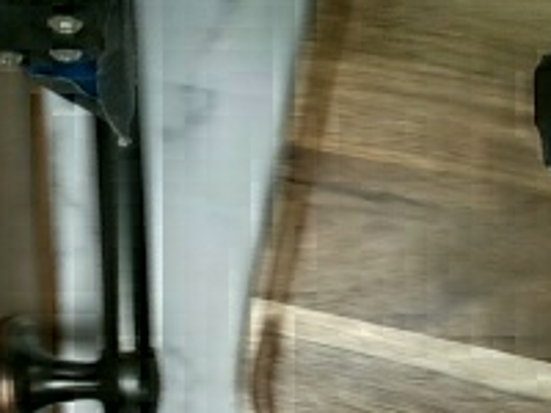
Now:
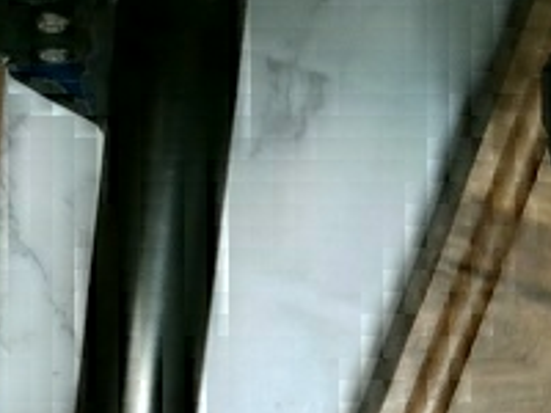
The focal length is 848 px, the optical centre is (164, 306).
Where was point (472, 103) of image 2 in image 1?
[290, 93]
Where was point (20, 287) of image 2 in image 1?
[71, 224]
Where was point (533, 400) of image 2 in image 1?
[337, 242]
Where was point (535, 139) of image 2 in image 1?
[319, 109]
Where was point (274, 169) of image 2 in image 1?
[194, 143]
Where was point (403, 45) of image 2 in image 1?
[251, 68]
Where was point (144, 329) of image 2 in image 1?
[126, 221]
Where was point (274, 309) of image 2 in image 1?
[205, 216]
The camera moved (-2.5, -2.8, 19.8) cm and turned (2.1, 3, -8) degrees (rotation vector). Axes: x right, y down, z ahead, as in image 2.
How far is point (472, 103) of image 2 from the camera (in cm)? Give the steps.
Same point in image 1: (290, 93)
Lens distortion: small
With the camera's turn undone = (290, 93) rotated by (-2.1, -3, 8) degrees = (270, 143)
Parallax in x = 270 - 472 = -202 px
Pixels from centre = 270 - 164 = 106 px
Depth = (focal length * move right - pixels from centre * move ahead) / parallax = (848 * (-2.5) - 106 * 19.8) / (-202) = (-2120 - 2098.8) / (-202) = -4218.8 / (-202) = 20.9 cm
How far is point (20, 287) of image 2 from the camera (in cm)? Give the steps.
Same point in image 1: (71, 224)
Lens distortion: small
With the camera's turn undone = (71, 224) rotated by (-2.1, -3, 8) degrees = (37, 239)
Parallax in y = 239 - 287 = -48 px
Pixels from centre = 239 - 306 = -67 px
Depth = (focal length * move down - pixels from centre * move ahead) / parallax = (848 * (-2.8) - (-67) * 19.8) / (-48) = (-2374.4 - (-1326.6)) / (-48) = -1047.8 / (-48) = 21.8 cm
